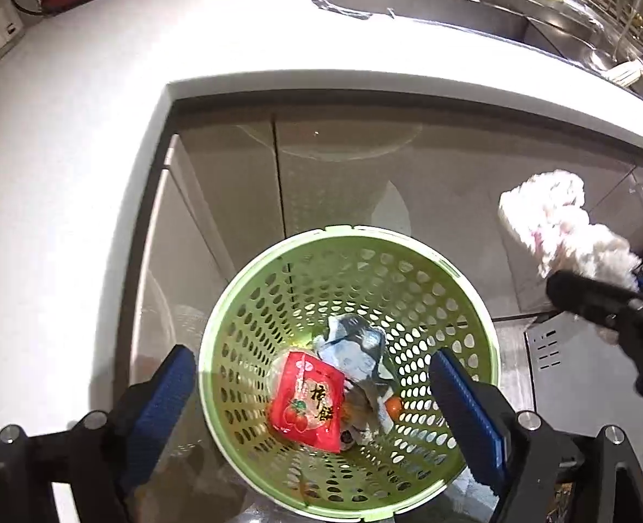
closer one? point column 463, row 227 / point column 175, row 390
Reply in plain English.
Point column 175, row 390 is nearer.
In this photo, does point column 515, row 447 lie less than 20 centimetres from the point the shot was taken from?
yes
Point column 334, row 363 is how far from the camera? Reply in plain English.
Somewhere near 45.7 centimetres.
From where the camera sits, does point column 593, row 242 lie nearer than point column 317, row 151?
yes
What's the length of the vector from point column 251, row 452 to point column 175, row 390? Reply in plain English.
roughly 21.1 centimetres
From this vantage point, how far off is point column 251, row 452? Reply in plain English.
Approximately 25.9 centimetres.
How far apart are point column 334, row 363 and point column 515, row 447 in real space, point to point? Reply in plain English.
40.5 centimetres or so.
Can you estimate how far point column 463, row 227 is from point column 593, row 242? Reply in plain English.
Around 31.2 centimetres, point to point.
